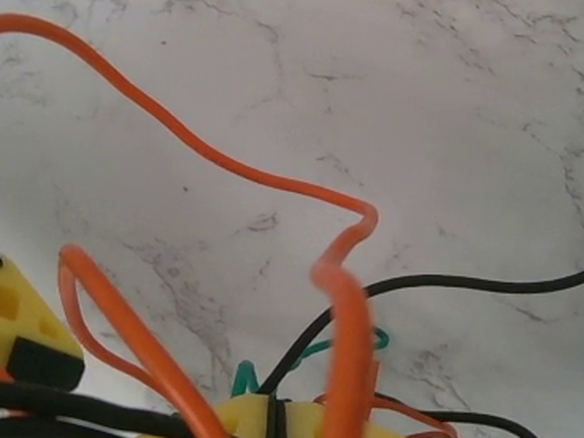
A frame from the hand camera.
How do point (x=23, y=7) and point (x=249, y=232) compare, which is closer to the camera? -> point (x=249, y=232)
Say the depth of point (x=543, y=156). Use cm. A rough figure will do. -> approx. 23 centimetres
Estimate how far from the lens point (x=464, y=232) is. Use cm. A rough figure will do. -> approx. 23 centimetres
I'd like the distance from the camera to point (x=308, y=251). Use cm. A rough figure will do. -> approx. 25 centimetres
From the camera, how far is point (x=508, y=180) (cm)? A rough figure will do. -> approx. 23 centimetres
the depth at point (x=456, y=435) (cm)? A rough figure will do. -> approx. 21 centimetres
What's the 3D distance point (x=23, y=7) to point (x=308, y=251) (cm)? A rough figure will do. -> approx. 25 centimetres
